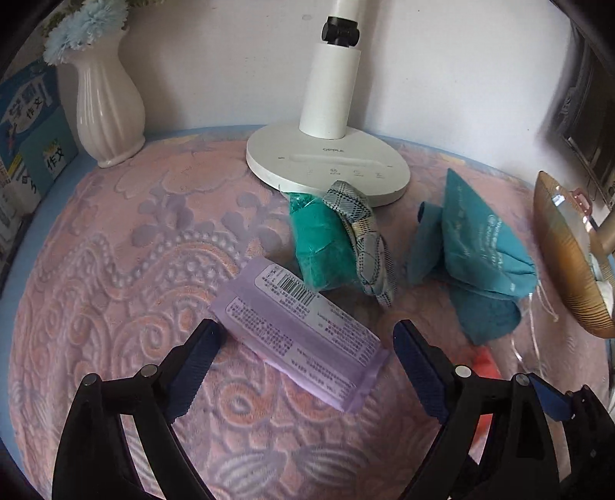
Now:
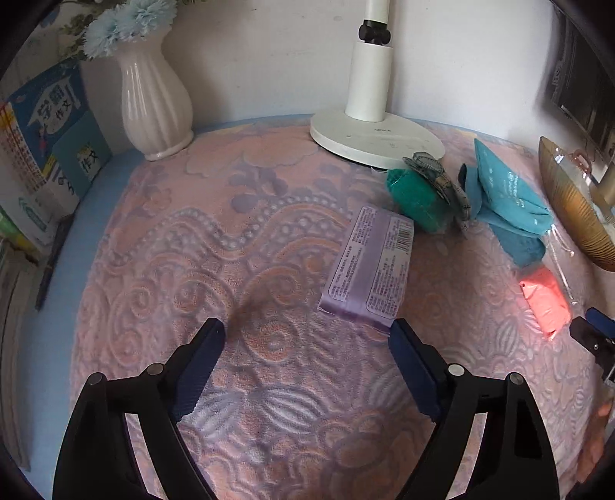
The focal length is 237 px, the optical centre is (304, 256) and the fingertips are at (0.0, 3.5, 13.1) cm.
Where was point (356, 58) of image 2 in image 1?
[314, 62]
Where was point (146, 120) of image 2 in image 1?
[93, 128]
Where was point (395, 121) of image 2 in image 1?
[357, 140]
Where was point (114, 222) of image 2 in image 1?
[53, 233]
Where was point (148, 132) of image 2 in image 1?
[96, 139]
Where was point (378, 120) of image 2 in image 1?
[335, 137]
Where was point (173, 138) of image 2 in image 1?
[118, 147]
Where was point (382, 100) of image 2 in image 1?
[343, 113]
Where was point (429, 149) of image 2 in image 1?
[385, 177]
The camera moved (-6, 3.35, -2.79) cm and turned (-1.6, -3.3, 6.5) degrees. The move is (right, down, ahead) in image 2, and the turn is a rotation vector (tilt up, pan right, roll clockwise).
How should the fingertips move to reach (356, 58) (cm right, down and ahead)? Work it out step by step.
In image 1: (314, 62)
Lens distortion: too large to triangulate
Estimated depth ≈ 18.8 cm
Right of the camera ≈ 5.7 cm
Down from the camera ≈ -21.8 cm
Offset = (right, down, depth) - fingertips = (5.7, -21.8, 18.8) - (0.0, 3.5, 13.1) = (5.7, -25.3, 5.7) cm
Would closing now pinch that exact spot? no
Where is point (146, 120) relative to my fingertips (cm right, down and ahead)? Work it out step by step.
In image 1: (93, 128)
Lens distortion: too large to triangulate
Estimated depth ≈ 18.6 cm
Right of the camera ≈ -17.6 cm
Down from the camera ≈ -15.1 cm
Offset = (right, down, depth) - fingertips = (-17.6, -15.1, 18.6) - (0.0, 3.5, 13.1) = (-17.6, -18.6, 5.5) cm
Would closing now pinch that exact spot? no
